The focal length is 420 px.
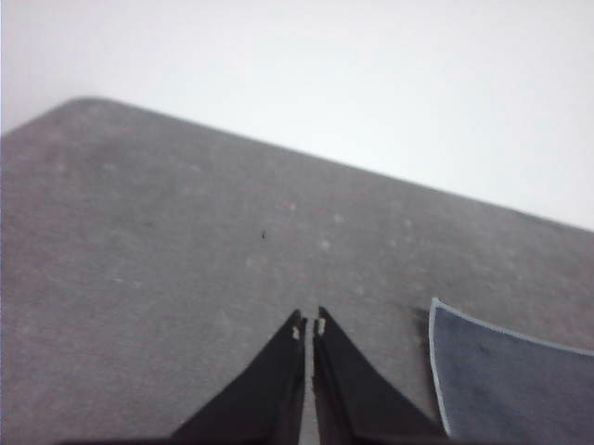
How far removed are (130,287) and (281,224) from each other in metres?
0.206

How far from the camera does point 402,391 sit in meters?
0.366

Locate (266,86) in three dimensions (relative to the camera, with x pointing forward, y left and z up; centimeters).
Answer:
(68.5, 6.8, 21.9)

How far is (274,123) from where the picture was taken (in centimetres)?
71.5

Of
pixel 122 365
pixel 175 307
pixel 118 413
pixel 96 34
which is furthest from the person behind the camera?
pixel 96 34

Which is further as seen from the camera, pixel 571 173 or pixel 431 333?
pixel 571 173

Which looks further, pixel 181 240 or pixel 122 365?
pixel 181 240

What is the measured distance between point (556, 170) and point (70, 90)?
83.4 cm

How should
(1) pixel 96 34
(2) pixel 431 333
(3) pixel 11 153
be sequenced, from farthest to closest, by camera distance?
(1) pixel 96 34 > (3) pixel 11 153 > (2) pixel 431 333

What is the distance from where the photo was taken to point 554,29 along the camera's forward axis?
2.034 feet

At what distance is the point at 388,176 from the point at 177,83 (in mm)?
391

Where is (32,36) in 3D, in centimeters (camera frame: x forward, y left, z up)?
(65.7, 43.1, 28.9)

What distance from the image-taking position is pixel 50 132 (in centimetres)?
56.4

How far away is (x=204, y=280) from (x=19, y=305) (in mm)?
149

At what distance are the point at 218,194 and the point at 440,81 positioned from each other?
392mm

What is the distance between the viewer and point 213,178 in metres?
0.582

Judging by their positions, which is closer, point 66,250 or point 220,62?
point 66,250

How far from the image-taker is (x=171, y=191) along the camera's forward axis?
0.525 meters

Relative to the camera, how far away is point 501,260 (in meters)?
0.617

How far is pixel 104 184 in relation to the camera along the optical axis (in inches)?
19.59

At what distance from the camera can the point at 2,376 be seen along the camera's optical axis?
0.284m

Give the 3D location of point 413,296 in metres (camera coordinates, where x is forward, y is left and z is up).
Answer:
(0.487, -0.121, -0.086)

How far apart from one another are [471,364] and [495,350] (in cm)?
4.5
